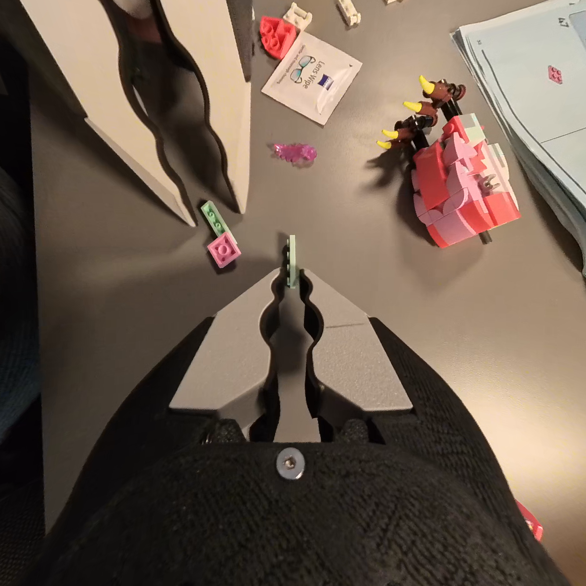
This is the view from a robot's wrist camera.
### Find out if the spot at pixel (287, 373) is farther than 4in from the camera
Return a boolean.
true

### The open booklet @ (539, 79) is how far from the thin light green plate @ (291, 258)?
roughly 8.9in

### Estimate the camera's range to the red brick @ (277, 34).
roughly 6.7in

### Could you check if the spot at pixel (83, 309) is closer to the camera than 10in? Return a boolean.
true

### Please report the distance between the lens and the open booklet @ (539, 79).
roughly 7.0in

